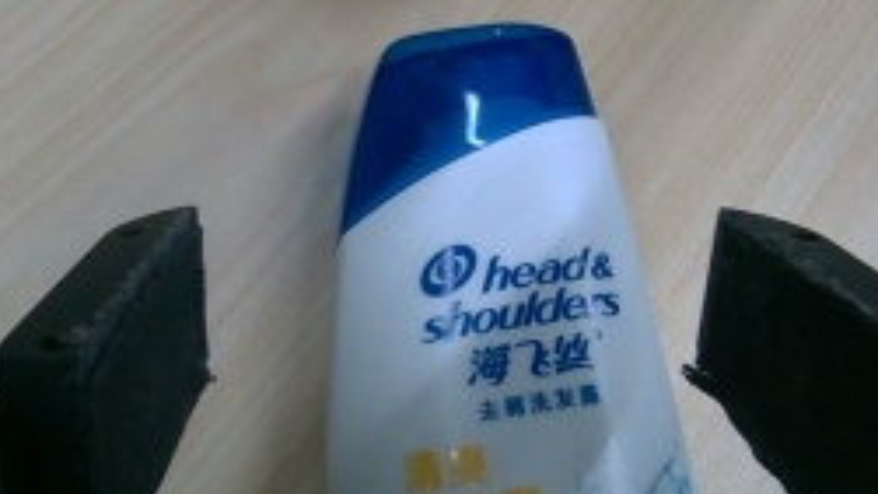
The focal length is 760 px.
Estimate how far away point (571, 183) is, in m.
0.131
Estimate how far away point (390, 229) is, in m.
0.130
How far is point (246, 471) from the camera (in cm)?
14.4
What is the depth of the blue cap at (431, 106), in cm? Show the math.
Real size ≈ 4.5 cm
Endpoints: (357, 142), (569, 42)
Size in the image = √((569 − 357)² + (142 − 42)²) = 234 px
Distance from the camera = focal length × real size / size in the image = 760 × 4.5 / 234 = 14.6 cm
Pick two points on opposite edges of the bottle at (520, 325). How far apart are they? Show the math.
Real size ≈ 5.2 cm
Endpoints: (337, 325), (652, 325)
Size in the image = 652 − 337 = 315 px
